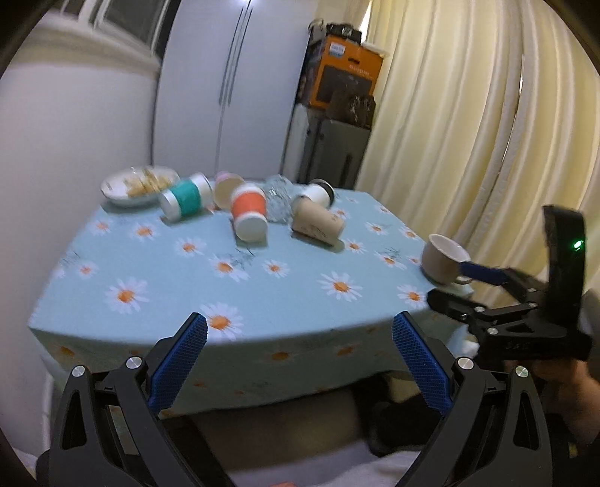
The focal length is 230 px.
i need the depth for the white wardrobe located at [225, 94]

1274 mm

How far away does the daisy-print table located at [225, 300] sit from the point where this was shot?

275 mm

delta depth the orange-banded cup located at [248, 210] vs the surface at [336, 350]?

59 mm

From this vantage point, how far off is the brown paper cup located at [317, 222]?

408 mm

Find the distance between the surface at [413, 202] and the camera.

1149 mm

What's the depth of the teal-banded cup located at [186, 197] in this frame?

381 mm

